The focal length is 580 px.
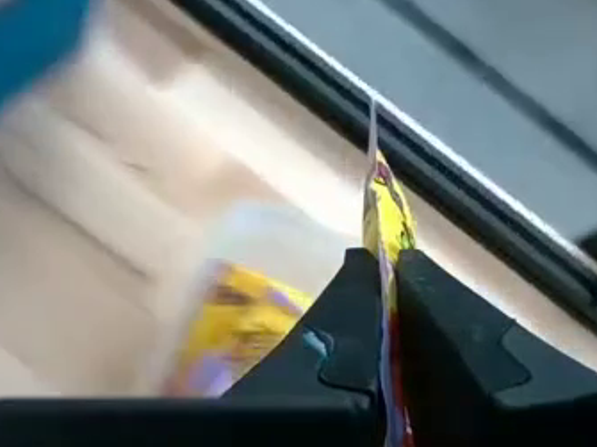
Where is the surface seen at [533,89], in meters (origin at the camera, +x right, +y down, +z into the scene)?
(0.702, -0.398, 1.661)

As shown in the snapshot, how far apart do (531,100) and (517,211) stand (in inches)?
58.63

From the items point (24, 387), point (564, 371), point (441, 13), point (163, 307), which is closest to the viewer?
point (564, 371)

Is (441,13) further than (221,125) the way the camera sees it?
Yes

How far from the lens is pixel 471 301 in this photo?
8.3cm

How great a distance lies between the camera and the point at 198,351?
0.225 meters

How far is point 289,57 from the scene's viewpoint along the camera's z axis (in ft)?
1.029

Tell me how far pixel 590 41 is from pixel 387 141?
1.851m

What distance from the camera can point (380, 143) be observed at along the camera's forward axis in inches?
12.37

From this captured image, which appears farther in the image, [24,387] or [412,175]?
[412,175]

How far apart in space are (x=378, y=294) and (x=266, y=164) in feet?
0.737

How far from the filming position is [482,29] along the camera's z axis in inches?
66.77

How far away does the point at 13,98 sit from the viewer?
0.921 ft

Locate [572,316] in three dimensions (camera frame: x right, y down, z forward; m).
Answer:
(0.153, 0.052, 0.317)

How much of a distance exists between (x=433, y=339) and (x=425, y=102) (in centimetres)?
156.0

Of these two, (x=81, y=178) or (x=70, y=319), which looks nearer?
(x=70, y=319)

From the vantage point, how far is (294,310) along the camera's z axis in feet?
0.770

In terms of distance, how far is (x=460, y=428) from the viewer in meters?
0.070

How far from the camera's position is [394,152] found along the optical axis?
1.023ft

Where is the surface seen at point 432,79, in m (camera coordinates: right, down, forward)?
(0.379, -0.409, 1.600)

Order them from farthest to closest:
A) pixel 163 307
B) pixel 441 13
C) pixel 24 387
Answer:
pixel 441 13
pixel 163 307
pixel 24 387

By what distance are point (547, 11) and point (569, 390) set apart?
205.8 centimetres

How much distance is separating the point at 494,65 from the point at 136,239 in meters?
1.601
